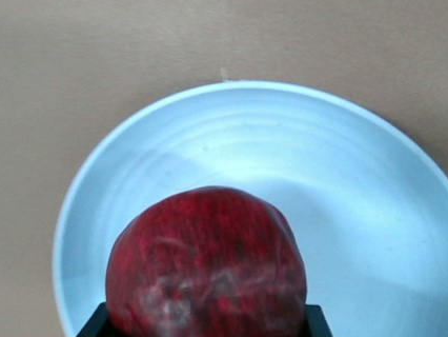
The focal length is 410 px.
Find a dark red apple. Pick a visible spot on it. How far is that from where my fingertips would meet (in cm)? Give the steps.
Where the fingertips would meet: pixel (210, 335), depth ≈ 16.4 cm
Dark red apple: pixel (207, 288), depth ≈ 12.0 cm
Forward = object depth − fingertip depth = 12.0 − 16.4 = -4.4 cm
Right of the fingertips ≈ 0.2 cm
Down from the fingertips ≈ -3.1 cm
Total distance = √(forward² + right² + down²) = √((-4.4)² + 0.2² + (-3.1)²) = 5.4 cm
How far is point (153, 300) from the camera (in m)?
0.120
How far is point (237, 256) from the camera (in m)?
0.124
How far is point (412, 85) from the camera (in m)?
0.175
